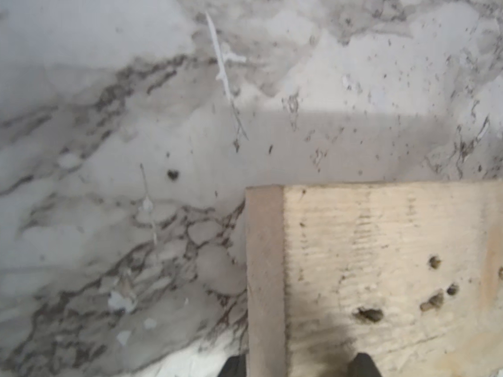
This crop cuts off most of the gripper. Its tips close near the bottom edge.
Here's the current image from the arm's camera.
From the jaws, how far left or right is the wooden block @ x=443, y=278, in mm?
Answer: 54 mm to the right
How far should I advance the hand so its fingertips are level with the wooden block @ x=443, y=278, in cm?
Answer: ~1.9 cm
